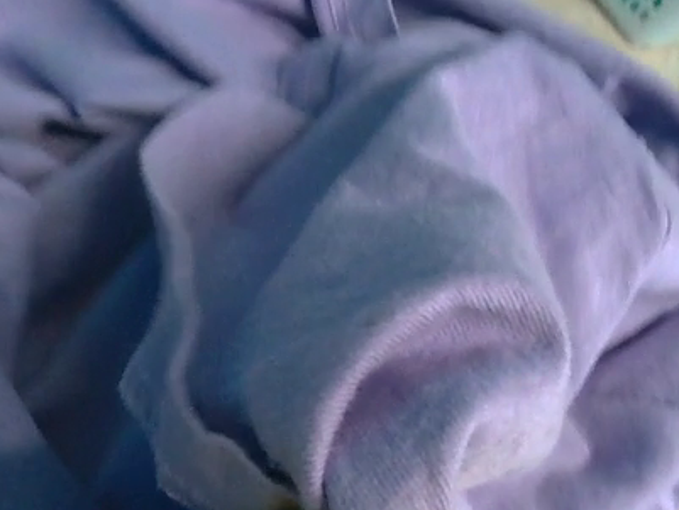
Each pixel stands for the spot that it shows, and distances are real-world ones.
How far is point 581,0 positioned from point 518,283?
0.50 metres

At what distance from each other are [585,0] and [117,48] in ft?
1.44

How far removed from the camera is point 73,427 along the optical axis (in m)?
0.14

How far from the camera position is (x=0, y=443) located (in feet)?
0.39

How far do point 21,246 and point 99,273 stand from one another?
0.02m

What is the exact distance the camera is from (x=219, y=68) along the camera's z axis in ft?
0.60

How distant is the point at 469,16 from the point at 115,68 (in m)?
0.13

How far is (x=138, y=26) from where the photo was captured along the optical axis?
0.18 metres

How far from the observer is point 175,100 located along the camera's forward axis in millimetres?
176

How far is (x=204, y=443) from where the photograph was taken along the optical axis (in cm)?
7.9

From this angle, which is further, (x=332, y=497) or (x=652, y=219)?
(x=652, y=219)

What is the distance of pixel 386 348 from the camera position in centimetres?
7.0

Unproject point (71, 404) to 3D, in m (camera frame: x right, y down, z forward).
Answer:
(-0.057, 0.032, 0.139)

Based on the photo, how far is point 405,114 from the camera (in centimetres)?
13.1

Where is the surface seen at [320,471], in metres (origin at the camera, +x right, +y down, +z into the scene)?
(-0.002, 0.022, 0.064)

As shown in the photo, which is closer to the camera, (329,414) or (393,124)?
(329,414)

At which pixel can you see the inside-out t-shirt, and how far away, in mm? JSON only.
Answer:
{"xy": [449, 239], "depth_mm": 86}

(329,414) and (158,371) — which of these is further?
(158,371)
